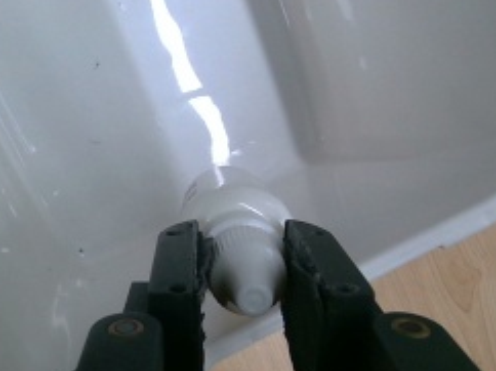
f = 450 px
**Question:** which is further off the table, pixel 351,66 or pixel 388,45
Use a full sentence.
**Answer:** Of pixel 351,66 and pixel 388,45, pixel 388,45 is higher.

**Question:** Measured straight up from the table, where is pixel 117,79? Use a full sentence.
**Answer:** Relative to the table, the height of pixel 117,79 is 0.0 cm.

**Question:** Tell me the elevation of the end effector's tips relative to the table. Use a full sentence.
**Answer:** The tool tip's height over the table is 12.5 cm.

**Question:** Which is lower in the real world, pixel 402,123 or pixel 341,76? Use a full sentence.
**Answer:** The one that's lower is pixel 341,76.

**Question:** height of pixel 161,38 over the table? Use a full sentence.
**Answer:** Pixel 161,38 is 0.0 cm above the table.

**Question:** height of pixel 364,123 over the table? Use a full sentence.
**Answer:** Measured up from the table, pixel 364,123 is at 3.5 cm.

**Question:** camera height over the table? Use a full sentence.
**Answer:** The lens's height over the table is 22.9 cm.

